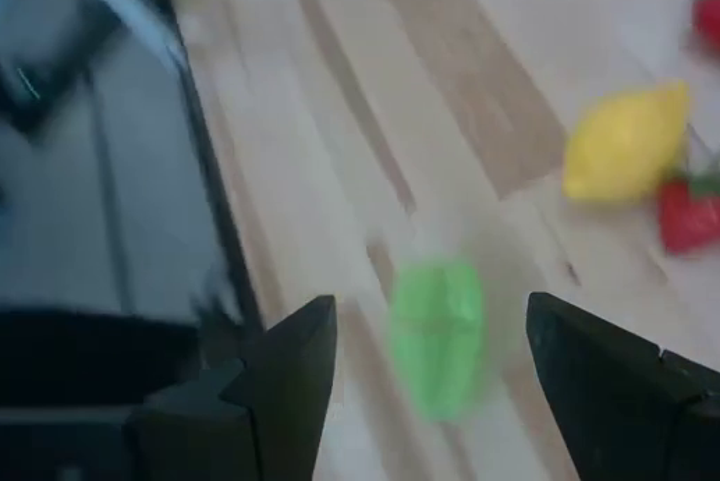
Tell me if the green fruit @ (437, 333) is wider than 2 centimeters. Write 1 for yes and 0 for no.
1

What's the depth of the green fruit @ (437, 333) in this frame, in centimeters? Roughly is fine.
Maybe 21 centimeters.

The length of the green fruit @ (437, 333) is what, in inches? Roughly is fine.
3 inches end to end.

